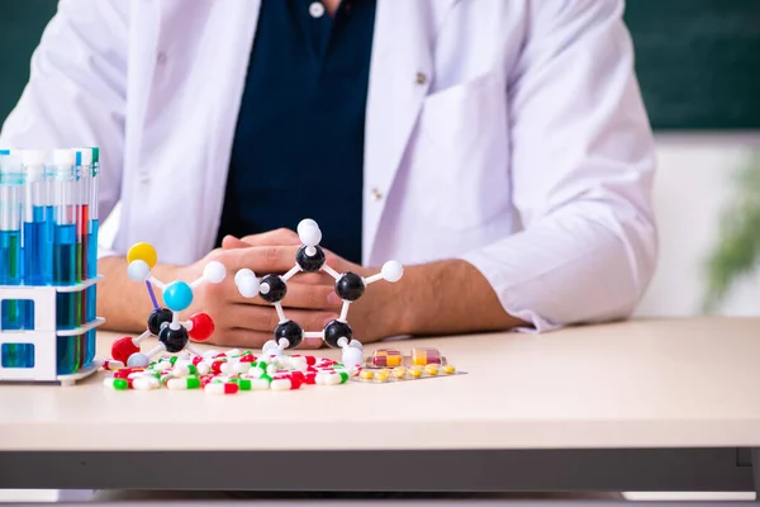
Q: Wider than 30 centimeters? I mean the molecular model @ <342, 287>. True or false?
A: False
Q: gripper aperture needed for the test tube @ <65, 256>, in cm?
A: 1.3 centimeters wide.
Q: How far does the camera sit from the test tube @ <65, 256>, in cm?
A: 103.9 centimeters.
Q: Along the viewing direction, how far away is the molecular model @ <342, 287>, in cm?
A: Its depth is about 111.3 centimeters.
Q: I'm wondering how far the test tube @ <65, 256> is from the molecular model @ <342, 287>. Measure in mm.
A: approx 195 millimeters
